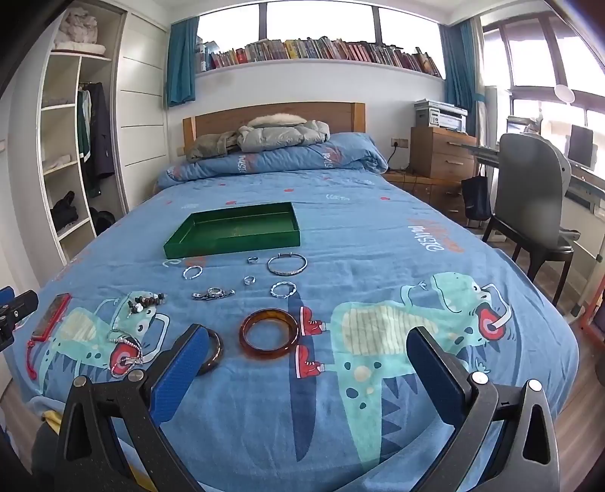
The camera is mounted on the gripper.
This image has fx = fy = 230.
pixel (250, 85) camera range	5.0 feet
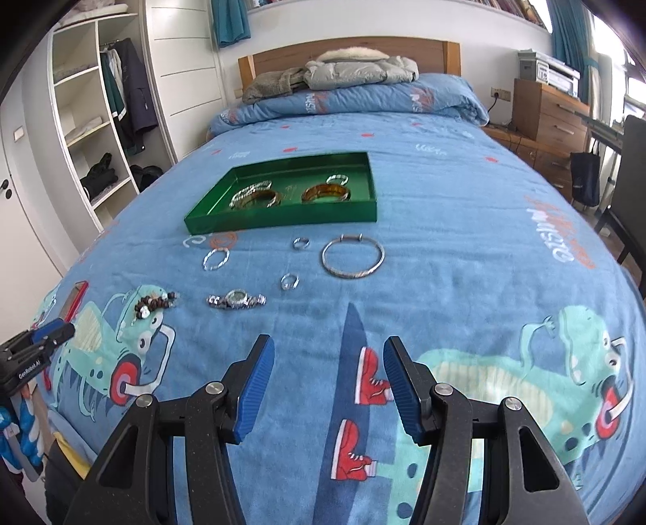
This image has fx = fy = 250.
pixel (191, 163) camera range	2.5 feet
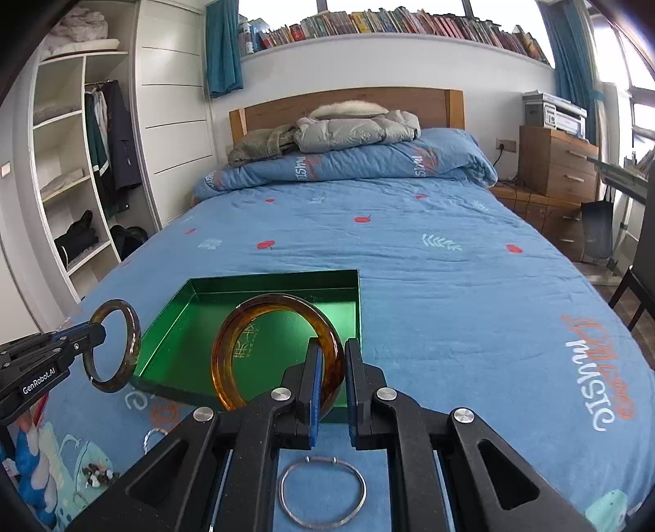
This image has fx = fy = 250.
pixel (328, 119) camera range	3.6 feet
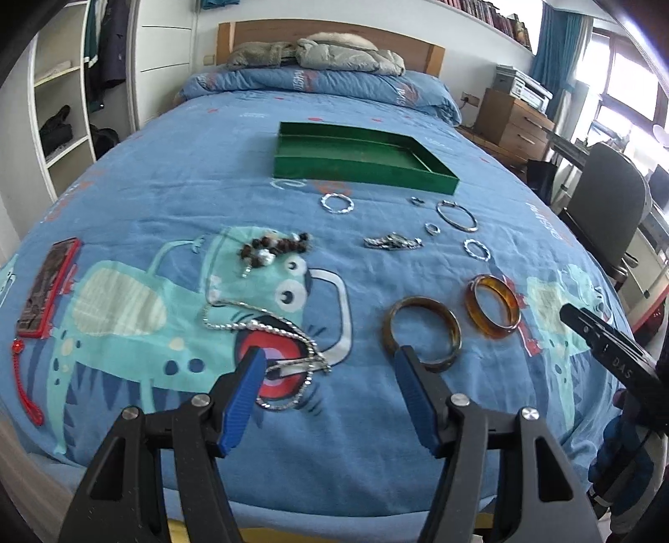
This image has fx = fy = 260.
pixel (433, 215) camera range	1.1 feet
